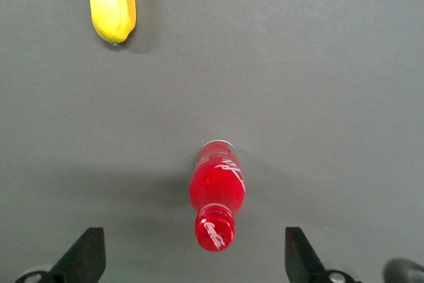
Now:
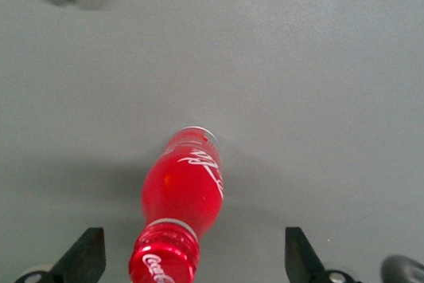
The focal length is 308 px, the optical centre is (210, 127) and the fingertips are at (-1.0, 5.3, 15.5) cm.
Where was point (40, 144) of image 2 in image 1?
[96, 156]
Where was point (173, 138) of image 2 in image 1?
[204, 150]
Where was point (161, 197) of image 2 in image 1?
[205, 192]
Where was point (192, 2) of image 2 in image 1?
[216, 45]
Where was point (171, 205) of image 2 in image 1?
[214, 196]
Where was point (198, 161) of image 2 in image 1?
[228, 167]
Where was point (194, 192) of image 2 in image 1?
[227, 188]
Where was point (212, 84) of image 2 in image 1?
[232, 106]
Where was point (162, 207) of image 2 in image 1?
[208, 198]
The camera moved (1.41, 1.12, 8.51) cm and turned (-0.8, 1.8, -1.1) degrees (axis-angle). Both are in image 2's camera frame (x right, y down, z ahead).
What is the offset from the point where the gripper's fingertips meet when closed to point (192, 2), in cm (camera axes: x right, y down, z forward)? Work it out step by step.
Match in image 1: (216, 45)
Lens distortion: small
With the camera's turn undone = (216, 45) rotated by (0.8, -1.8, 1.1) degrees = (208, 40)
Parallax in y = 40 − 2 = 38 px
Pixels from centre = 40 − 127 = -87 px
Depth = (focal length × move down − pixels from centre × move ahead) / parallax = (308 × 1.12 − (-87) × 8.51) / 38 = (344.96 − (-740.37)) / 38 = 1085.33 / 38 = 28.6 cm
Right of the camera = (x − centre x) × depth / focal length = (192 − 210) × 28.6 / 308 = -1.7 cm
Down from the camera = (y − centre y) × depth / focal length = (2 − 127) × 28.6 / 308 = -11.6 cm
From the fingertips = (right, down, depth) − fingertips = (-1.7, -11.6, 28.6) − (-1.0, 5.3, 15.5) = (-0.7, -16.9, 13.1) cm
Between the fingers? no
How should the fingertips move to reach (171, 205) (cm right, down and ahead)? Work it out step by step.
Match in image 1: (214, 196)
Lens distortion: small
With the camera's turn undone = (214, 196) rotated by (0.8, -1.8, 1.1) degrees = (203, 191)
Parallax in x = 203 − 171 = 32 px
Pixels from centre = 203 − 210 = -7 px
Depth = (focal length × move right − pixels from centre × move ahead) / parallax = (308 × 1.41 − (-7) × 8.51) / 32 = (434.28 − (-59.57)) / 32 = 493.85 / 32 = 15.4 cm
Right of the camera = (x − centre x) × depth / focal length = (171 − 210) × 15.4 / 308 = -2.0 cm
Down from the camera = (y − centre y) × depth / focal length = (205 − 127) × 15.4 / 308 = 3.9 cm
From the fingertips = (right, down, depth) − fingertips = (-2.0, 3.9, 15.4) − (-1.0, 5.3, 15.5) = (-1.0, -1.4, -0.1) cm
Between the fingers? maybe
